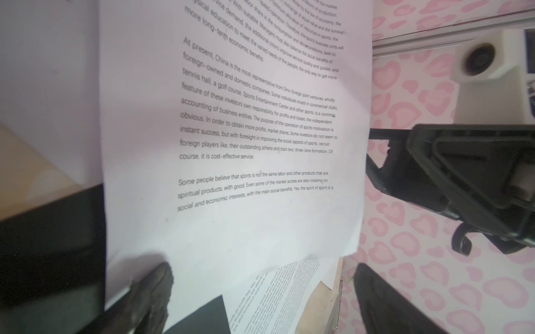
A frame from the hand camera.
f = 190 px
tool tip to the sheet at (236,85) (centimeters) ... 9.8
